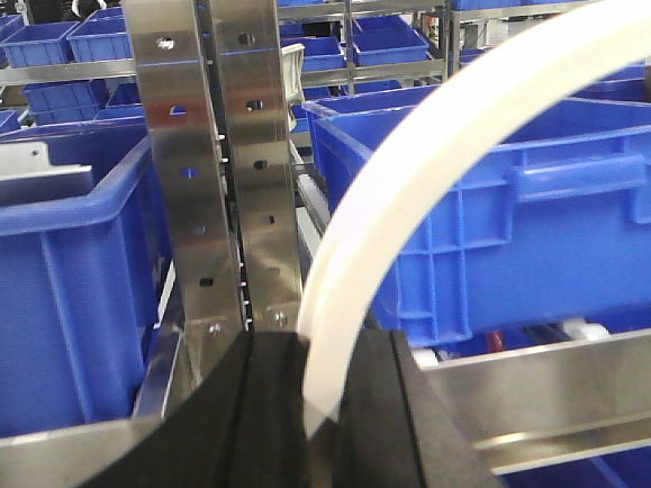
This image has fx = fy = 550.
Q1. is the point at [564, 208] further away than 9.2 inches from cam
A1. Yes

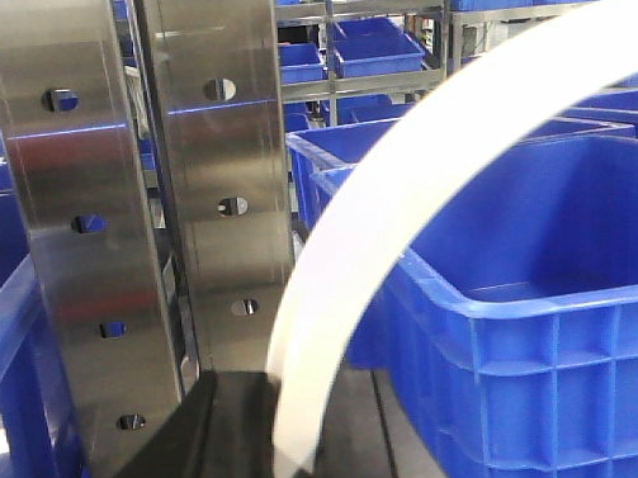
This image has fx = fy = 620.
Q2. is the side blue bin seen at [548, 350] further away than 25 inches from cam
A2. No

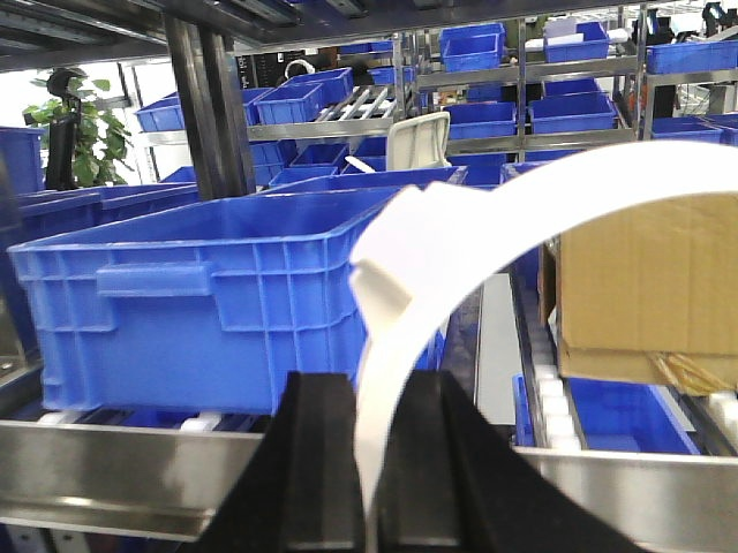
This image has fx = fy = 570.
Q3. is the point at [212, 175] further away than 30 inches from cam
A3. Yes

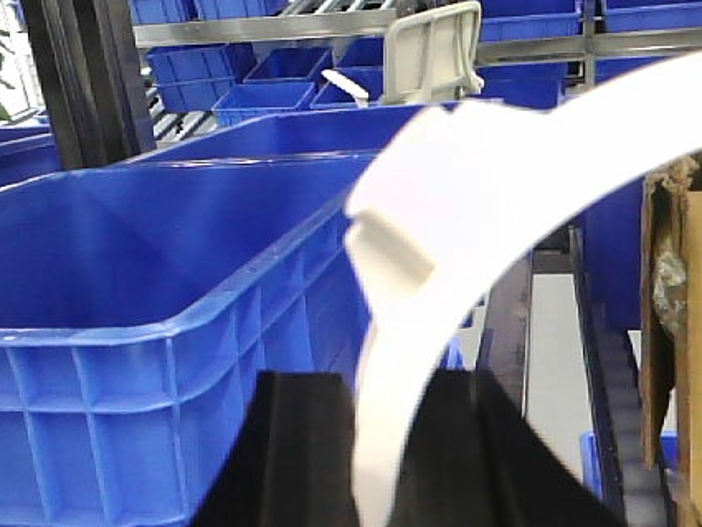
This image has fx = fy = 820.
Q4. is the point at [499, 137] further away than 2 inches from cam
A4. Yes

